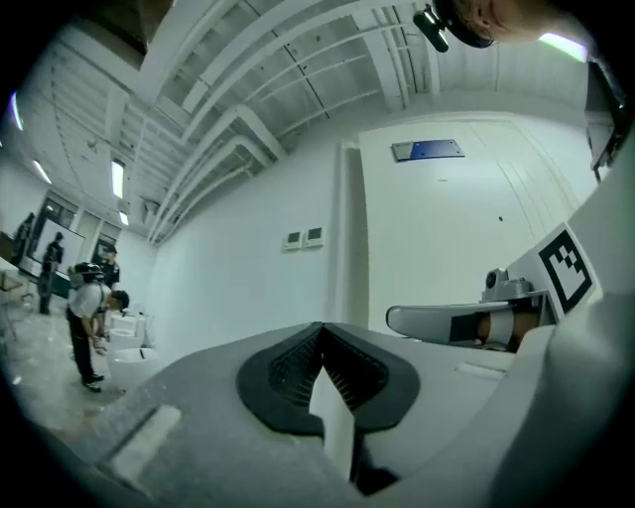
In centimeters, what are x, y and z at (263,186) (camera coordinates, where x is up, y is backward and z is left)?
(46.7, -97.9, 40.0)

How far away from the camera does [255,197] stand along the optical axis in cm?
96.9

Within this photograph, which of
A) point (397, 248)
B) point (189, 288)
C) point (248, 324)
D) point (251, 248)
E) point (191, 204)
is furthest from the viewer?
point (191, 204)

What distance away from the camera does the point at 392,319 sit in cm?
11.9

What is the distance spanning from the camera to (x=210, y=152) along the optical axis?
937 mm

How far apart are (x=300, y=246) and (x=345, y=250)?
20.5cm

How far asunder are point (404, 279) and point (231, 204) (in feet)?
4.326

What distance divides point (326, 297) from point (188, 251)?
1712 millimetres

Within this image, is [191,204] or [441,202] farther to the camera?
[191,204]

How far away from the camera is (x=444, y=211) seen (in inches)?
14.53

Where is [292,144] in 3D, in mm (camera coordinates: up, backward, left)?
(821, -993, 211)

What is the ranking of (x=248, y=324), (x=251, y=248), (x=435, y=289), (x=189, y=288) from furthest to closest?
(x=189, y=288)
(x=251, y=248)
(x=248, y=324)
(x=435, y=289)

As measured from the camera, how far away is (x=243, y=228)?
90.0 cm

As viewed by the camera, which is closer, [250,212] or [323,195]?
[323,195]

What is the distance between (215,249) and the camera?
100.3 centimetres

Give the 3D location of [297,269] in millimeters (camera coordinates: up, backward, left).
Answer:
(-72, -595, 91)

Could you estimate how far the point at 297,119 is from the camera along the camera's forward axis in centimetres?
97.9

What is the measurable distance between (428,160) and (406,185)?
162 mm

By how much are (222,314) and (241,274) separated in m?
0.270

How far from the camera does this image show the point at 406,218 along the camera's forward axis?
0.413 metres

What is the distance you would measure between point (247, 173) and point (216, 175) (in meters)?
0.585

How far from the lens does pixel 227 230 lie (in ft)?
3.288

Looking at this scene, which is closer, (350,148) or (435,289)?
(435,289)
